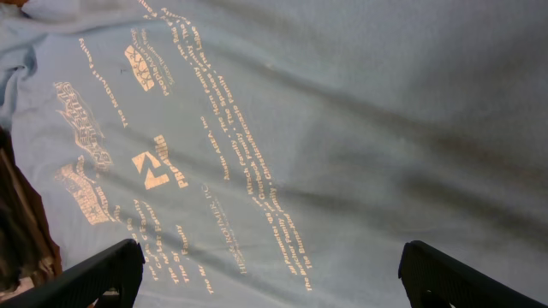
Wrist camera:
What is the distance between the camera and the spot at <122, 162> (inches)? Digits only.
11.8
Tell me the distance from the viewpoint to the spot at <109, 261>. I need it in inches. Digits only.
3.0
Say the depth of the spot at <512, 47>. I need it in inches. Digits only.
4.9
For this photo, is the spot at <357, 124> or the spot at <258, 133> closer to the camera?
spot at <357, 124>
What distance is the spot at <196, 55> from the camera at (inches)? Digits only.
8.3
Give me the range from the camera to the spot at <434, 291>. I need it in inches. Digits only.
3.1
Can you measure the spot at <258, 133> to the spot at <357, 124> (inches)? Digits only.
2.8
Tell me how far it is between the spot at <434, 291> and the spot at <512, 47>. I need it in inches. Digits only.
4.6
